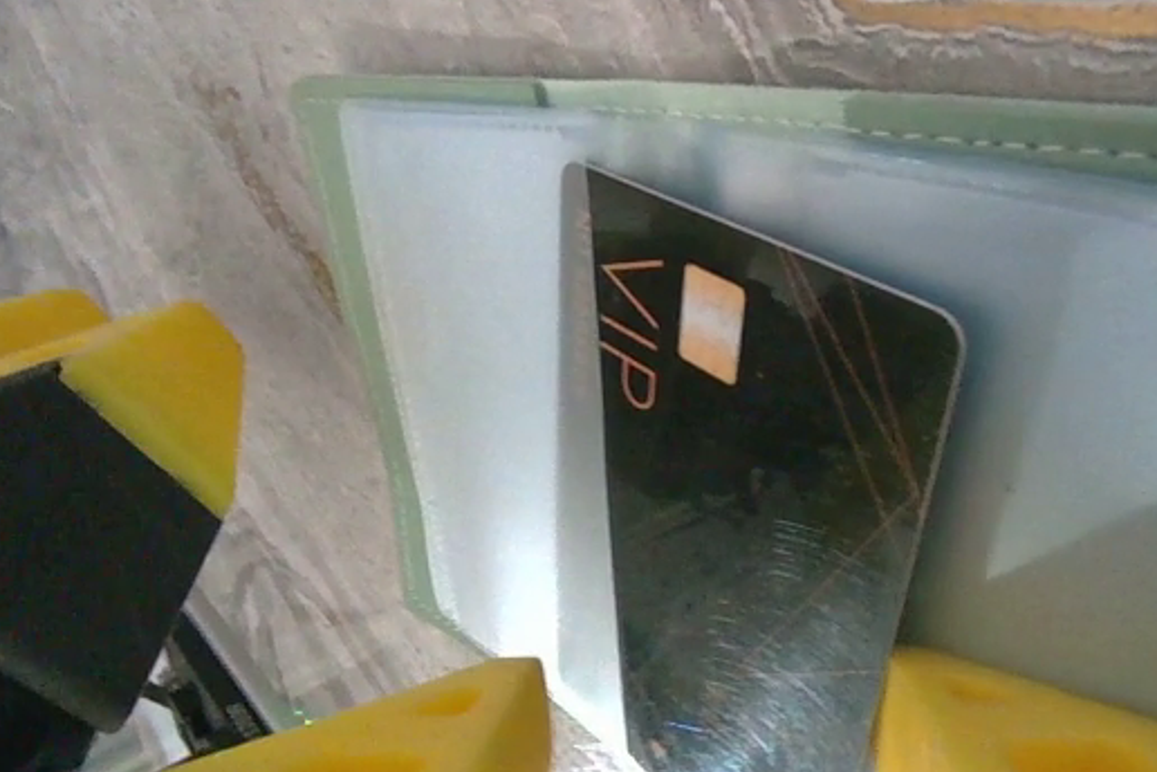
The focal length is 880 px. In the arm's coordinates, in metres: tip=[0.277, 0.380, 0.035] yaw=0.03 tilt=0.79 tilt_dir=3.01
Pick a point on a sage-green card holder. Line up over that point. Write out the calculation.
Sage-green card holder: pixel (880, 120)
Spot straight below the gripper: (782, 645)
Gap right in the picture ≈ 0.007 m
Gap up in the picture ≈ 0.058 m
Picture right, in the arm's axes = (cos(yaw), sin(yaw)) = (cos(0.03), sin(0.03)) = (1.000, 0.030)
Picture up, in the arm's axes = (-sin(yaw), cos(yaw)) = (-0.030, 1.000)
Move = gap right × picture right + gap up × picture up = 0.007 × (1.000, 0.030) + 0.058 × (-0.030, 1.000) = (0.005, 0.058) m
Target = tip + move = (0.277, 0.380) + (0.005, 0.058) = (0.282, 0.438) m
Distance to move = √(0.005² + 0.058²) = 0.058 m
Lined up before moving (within 0.02 m)? 0.058 ≥ 0.02, so no
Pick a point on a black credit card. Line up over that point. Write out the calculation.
Black credit card: pixel (756, 541)
Spot straight below the gripper: (782, 645)
Gap right in the picture ≈ -0.004 m
Gap up in the picture ≈ 0.012 m
Picture right, in the arm's axes = (cos(yaw), sin(yaw)) = (cos(0.03), sin(0.03)) = (1.000, 0.030)
Picture up, in the arm's axes = (-sin(yaw), cos(yaw)) = (-0.030, 1.000)
Move = gap right × picture right + gap up × picture up = -0.004 × (1.000, 0.030) + 0.012 × (-0.030, 1.000) = (-0.004, 0.012) m
Target = tip + move = (0.277, 0.380) + (-0.004, 0.012) = (0.273, 0.392) m
Distance to move = √((-0.004)² + 0.012²) = 0.013 m
Lined up before moving (within 0.02 m)? 0.013 < 0.02, so yes
